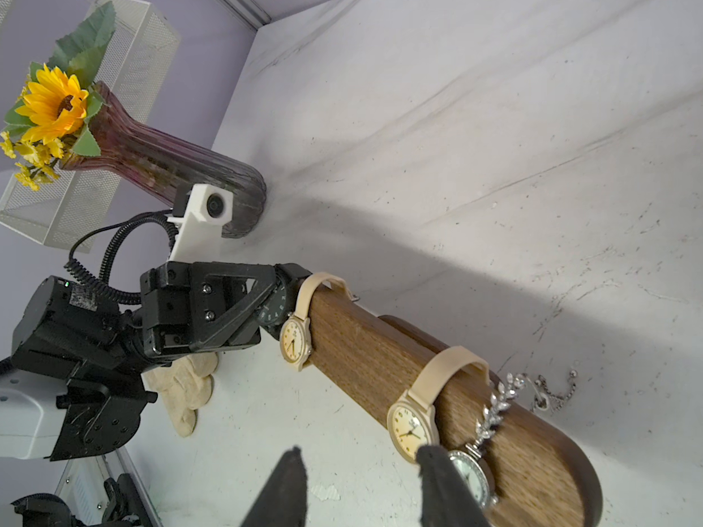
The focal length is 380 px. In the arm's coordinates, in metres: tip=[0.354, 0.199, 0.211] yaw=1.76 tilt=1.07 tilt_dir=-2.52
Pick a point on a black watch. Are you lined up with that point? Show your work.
Black watch: at (275, 305)
Spot straight below the gripper: (507, 463)
Error right in the picture: about -0.161 m
Error up in the picture: about 0.099 m
Picture right, in the arm's axes = (cos(yaw), sin(yaw)) = (cos(1.76), sin(1.76)) = (-0.188, 0.982)
Picture up, in the arm's axes = (-sin(yaw), cos(yaw)) = (-0.982, -0.188)
Move = error right * picture right + error up * picture up = -0.161 * (-0.188, 0.982) + 0.099 * (-0.982, -0.188) = (-0.067, -0.177) m
New position = tip + move = (0.354, 0.199) + (-0.067, -0.177) = (0.287, 0.022) m
Length of the move = sqrt((-0.067)^2 + (-0.177)^2) = 0.189 m
Lined up (within 0.02 m)? 0.189 >= 0.02, so no
